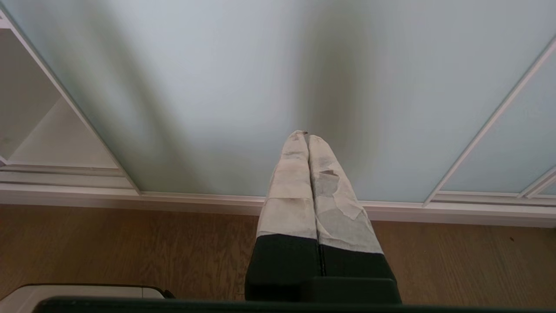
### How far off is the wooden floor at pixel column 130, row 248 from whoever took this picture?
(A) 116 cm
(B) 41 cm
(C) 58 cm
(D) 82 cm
(D)

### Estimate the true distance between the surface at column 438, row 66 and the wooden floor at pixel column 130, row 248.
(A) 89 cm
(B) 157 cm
(A)

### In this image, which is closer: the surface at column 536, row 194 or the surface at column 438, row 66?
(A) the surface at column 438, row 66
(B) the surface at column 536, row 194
(A)

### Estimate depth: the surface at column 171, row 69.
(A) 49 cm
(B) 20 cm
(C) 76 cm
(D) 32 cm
(A)

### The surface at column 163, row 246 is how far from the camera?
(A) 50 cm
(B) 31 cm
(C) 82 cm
(C)

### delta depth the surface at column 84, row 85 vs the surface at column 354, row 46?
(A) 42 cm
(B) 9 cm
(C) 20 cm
(B)

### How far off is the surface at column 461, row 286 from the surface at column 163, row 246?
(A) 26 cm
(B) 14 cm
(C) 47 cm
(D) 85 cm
(D)

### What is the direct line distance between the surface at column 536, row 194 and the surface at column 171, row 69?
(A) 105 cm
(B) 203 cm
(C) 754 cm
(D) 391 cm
(A)

